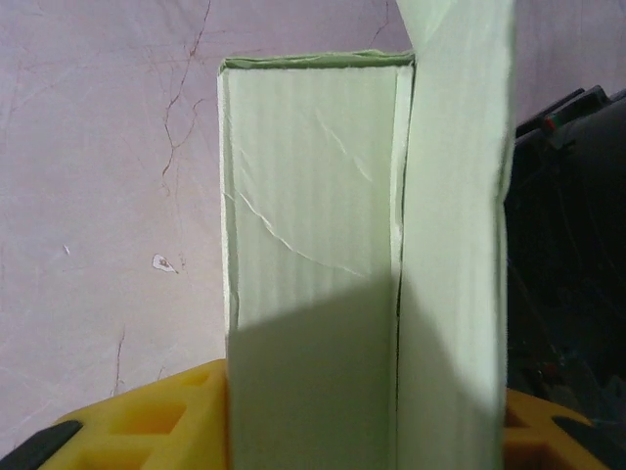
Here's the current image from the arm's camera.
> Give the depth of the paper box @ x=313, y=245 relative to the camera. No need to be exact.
It's 0.07 meters away.
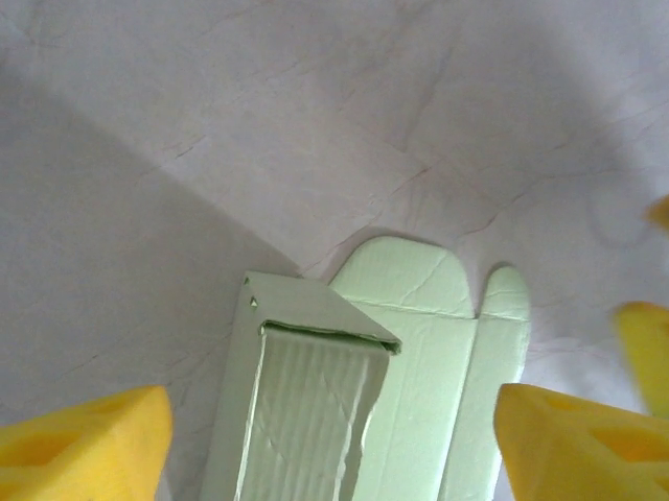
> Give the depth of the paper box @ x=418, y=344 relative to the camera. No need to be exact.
It's 0.24 meters away.
